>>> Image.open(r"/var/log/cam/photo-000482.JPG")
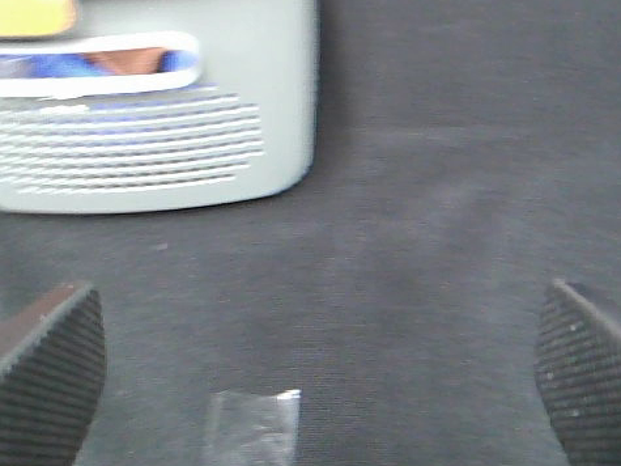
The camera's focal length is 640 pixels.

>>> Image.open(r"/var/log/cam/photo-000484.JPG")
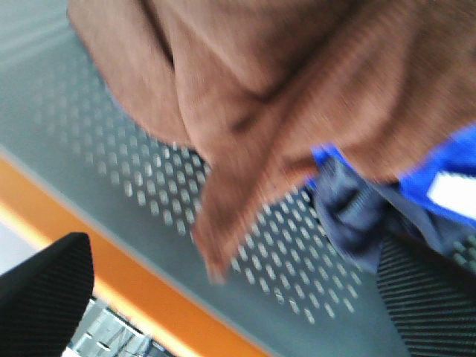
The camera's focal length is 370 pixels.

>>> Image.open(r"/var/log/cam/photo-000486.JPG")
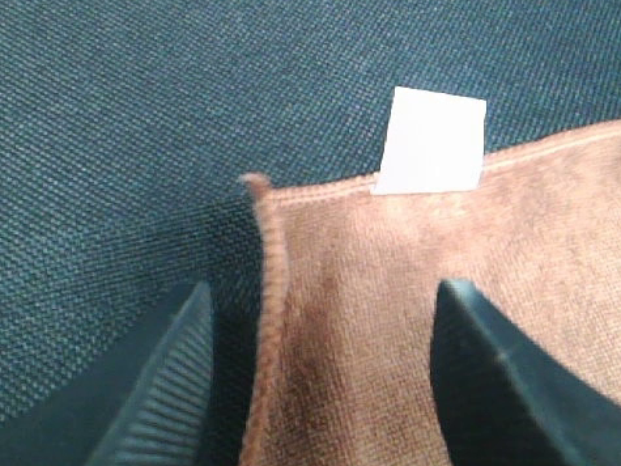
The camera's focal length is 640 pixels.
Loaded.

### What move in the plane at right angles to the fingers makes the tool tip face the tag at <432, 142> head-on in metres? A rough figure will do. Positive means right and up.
(+0.03, +0.01)

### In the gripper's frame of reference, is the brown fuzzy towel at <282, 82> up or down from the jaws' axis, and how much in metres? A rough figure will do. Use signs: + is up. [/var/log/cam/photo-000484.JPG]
+0.05

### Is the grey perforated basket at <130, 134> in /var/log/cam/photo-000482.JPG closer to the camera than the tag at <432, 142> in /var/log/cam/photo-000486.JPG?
No

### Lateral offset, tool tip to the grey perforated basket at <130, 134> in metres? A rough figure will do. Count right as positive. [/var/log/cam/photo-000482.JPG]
-0.11

